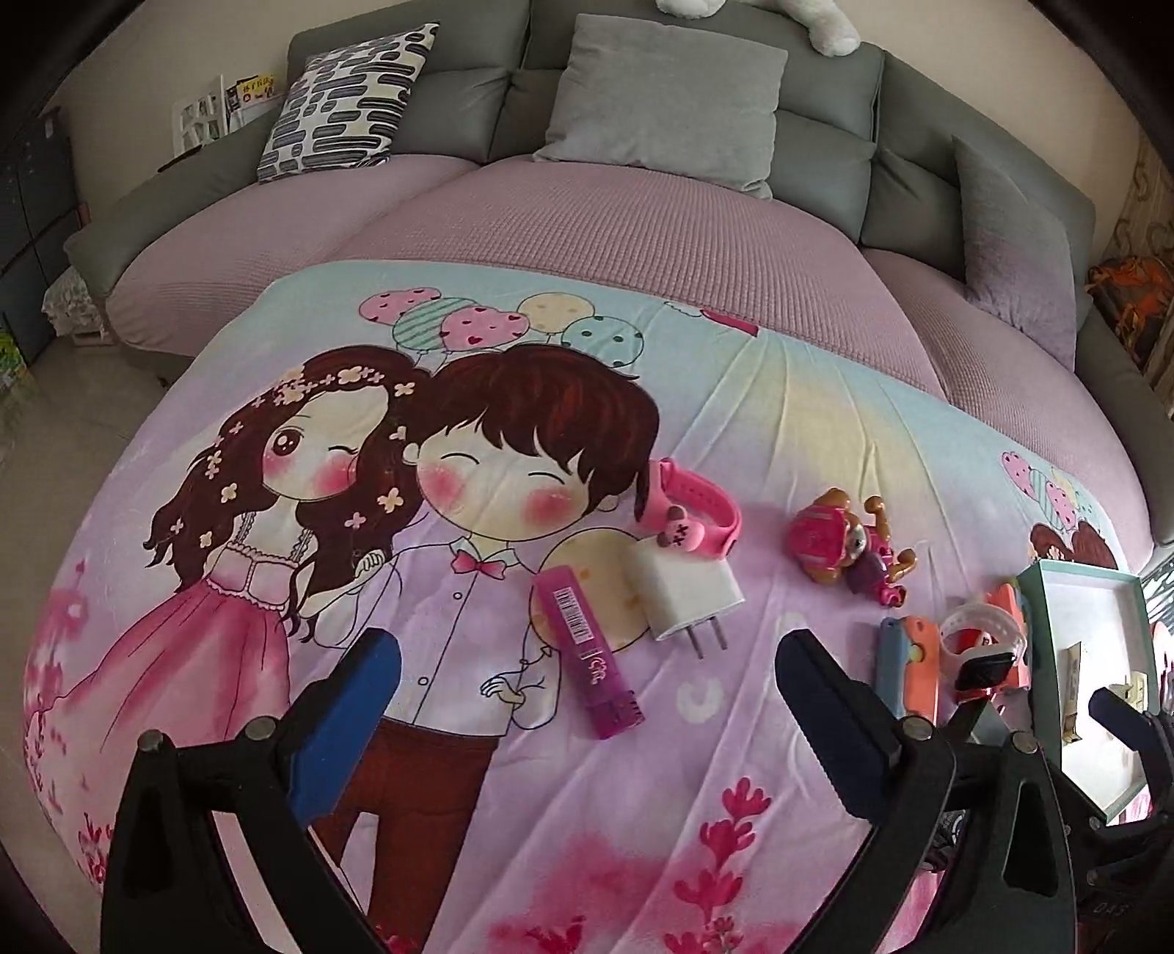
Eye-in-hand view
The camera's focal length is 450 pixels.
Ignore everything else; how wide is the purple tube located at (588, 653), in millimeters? 19 millimeters
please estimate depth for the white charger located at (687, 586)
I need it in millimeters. 185 millimeters
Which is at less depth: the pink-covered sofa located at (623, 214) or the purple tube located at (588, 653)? the purple tube
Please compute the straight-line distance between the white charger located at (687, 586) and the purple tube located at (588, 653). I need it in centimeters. 5.0 centimeters
